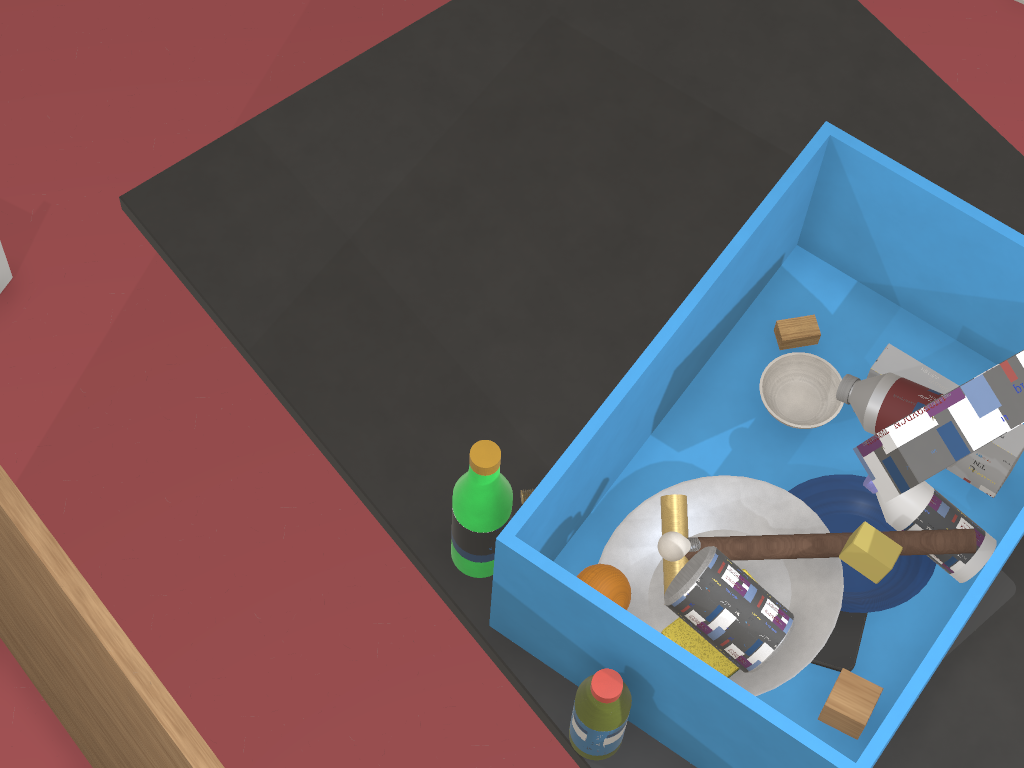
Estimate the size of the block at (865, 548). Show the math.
Physical size ≈ 5.2 cm
Opposite edges: (849, 537), (892, 567)
Size in pixels = √((892 - 849)² + (567 - 537)²) = 52 px
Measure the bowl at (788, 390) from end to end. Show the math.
Physical size ≈ 8.7 cm
Opposite edges: (760, 393), (837, 387)
Size in pixels = √((837 - 760)² + (393 - 387)²) = 77 px
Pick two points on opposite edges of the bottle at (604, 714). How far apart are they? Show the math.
Physical size ≈ 5.2 cm
Opposite edges: (573, 707), (626, 720)
Size in pixels = √((626 - 573)² + (720 - 707)²) = 55 px
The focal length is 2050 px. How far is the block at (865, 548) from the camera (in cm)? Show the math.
Depth = focal length × physical size / size in pixels = 2050 × 5.2 / 52 = 205.0 cm
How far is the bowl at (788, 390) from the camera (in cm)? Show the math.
Depth = focal length × physical size / size in pixels = 2050 × 8.7 / 77 = 231.6 cm
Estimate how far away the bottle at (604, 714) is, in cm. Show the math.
Depth = focal length × physical size / size in pixels = 2050 × 5.2 / 55 = 193.8 cm
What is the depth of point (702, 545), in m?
2.06
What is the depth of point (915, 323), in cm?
230.6
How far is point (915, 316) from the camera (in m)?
2.31
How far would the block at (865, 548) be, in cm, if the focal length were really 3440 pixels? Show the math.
Depth = focal length × physical size / size in pixels = 3440 × 5.2 / 52 = 344.0 cm
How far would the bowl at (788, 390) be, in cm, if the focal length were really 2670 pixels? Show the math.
Depth = focal length × physical size / size in pixels = 2670 × 8.7 / 77 = 301.7 cm
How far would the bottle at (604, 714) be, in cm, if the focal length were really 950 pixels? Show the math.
Depth = focal length × physical size / size in pixels = 950 × 5.2 / 55 = 89.8 cm
